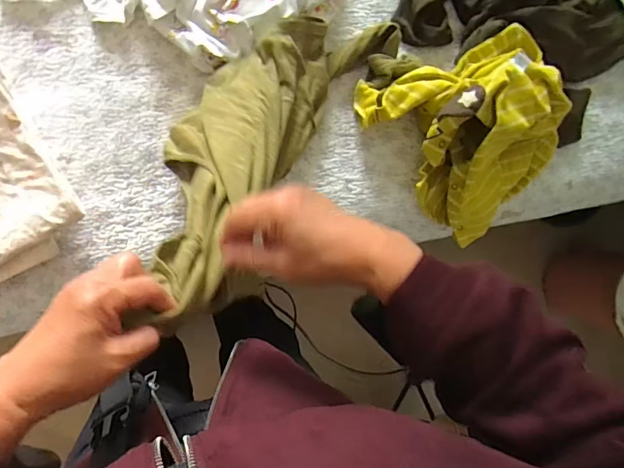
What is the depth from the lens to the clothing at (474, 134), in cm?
63.0
